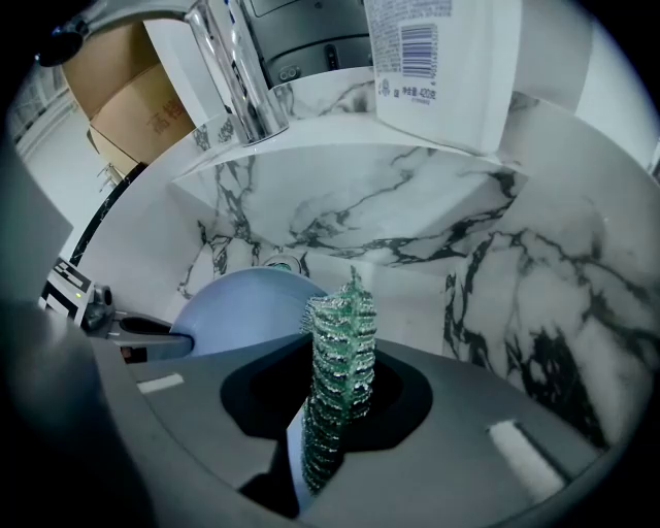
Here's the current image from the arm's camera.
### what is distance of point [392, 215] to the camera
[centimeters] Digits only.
11

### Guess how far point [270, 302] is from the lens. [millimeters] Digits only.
155

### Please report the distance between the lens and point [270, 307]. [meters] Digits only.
0.15

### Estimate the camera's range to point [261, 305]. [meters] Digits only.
0.16

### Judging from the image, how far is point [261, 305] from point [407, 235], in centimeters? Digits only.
16

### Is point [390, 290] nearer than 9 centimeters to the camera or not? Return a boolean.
False

